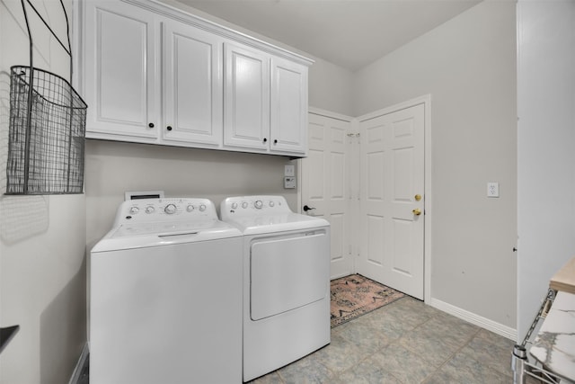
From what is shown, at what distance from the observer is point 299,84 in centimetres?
221

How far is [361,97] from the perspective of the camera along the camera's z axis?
3.15m

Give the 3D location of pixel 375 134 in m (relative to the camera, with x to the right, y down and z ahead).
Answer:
(1.07, -0.70, 2.90)

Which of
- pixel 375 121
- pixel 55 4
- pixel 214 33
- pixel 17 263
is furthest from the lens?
pixel 375 121

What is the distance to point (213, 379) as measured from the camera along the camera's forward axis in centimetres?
132

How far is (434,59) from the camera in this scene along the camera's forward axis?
7.82 feet

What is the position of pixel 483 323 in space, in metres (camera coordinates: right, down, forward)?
(1.65, 1.10, 2.01)

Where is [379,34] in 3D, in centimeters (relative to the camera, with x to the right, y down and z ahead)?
(96, -164, 249)

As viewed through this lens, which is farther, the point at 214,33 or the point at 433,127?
the point at 433,127

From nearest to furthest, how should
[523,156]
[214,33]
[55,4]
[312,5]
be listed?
[55,4] → [523,156] → [214,33] → [312,5]

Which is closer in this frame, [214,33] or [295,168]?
[214,33]

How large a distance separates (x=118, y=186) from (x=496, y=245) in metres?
3.01

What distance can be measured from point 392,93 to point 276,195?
180cm

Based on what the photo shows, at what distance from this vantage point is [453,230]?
2.23 m

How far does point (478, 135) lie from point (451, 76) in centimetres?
62

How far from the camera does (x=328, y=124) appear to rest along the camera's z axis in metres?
2.93

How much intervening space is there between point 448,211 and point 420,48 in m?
1.72

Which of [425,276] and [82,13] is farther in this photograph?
[425,276]

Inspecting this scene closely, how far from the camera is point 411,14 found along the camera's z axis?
220 centimetres

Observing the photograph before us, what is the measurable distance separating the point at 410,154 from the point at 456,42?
42.1 inches

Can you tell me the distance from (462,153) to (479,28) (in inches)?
42.1

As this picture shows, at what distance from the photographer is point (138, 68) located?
4.99 feet

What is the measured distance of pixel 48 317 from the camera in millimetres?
1081
